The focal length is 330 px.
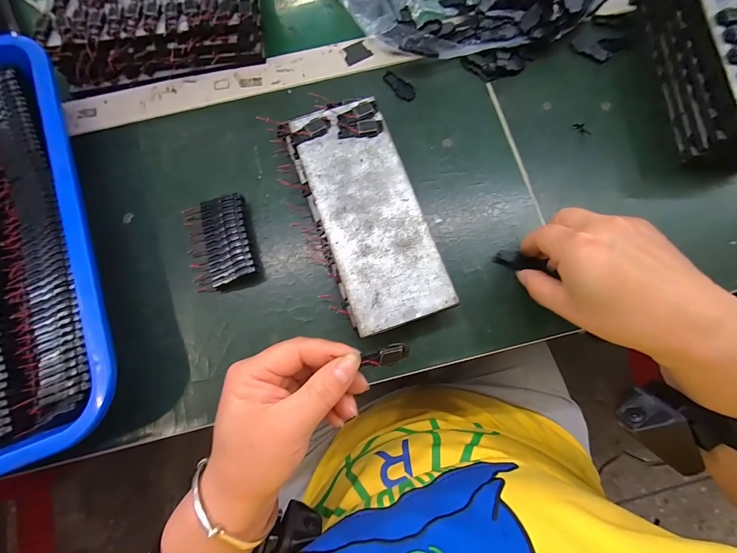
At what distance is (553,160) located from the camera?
306 mm

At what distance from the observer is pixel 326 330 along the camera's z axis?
27.0cm

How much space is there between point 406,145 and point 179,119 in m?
0.23

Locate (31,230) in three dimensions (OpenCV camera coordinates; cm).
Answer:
(-27.2, -3.7, 26.3)

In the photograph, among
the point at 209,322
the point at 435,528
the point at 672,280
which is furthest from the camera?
the point at 209,322

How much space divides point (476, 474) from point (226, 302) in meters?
0.24

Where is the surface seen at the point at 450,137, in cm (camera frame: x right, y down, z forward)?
(7.8, -13.3, 31.2)

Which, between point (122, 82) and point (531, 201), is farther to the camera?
point (122, 82)

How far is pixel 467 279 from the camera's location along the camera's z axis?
280 millimetres

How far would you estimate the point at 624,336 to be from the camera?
0.20 meters

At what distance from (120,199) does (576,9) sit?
0.47 m

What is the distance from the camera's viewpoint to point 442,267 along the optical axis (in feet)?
0.84

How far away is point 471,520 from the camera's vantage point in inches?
8.04

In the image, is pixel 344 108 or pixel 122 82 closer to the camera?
pixel 344 108

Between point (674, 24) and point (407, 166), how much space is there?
277 mm

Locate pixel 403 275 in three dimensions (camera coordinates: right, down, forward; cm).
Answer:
(2.7, -0.1, 25.5)

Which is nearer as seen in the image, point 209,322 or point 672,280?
point 672,280

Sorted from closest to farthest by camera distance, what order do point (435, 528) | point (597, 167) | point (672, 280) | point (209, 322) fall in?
point (672, 280) → point (435, 528) → point (209, 322) → point (597, 167)

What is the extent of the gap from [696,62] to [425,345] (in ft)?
1.11

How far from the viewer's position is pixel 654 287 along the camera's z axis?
0.18m

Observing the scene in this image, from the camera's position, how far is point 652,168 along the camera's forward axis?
0.994ft

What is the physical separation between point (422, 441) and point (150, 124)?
0.40 meters

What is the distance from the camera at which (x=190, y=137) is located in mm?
319
